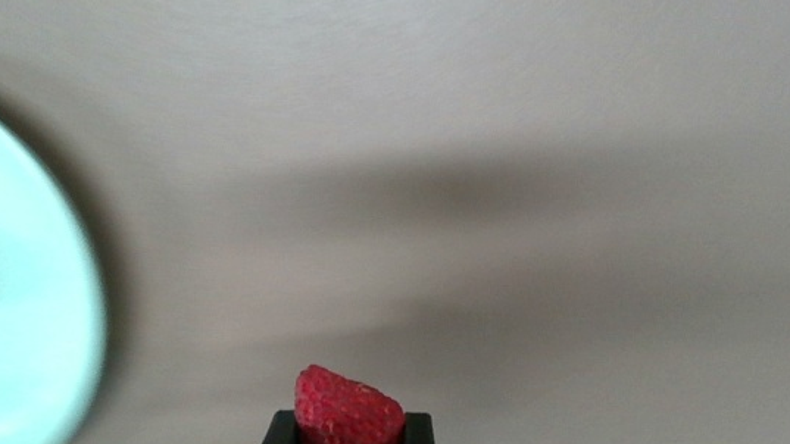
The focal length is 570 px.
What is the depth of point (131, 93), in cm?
23.3
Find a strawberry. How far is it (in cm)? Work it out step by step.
Location: (346, 435)
Edges: (299, 436), (403, 442)
Apparent size = sqrt((403 - 299)^2 + (442 - 436)^2) = 104 px
Physical size ≈ 2.6 cm
Depth = focal length * physical size / apparent size = 570 * 2.6 / 104 = 14.2 cm
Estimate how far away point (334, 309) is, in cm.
25.3
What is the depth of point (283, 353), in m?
0.26
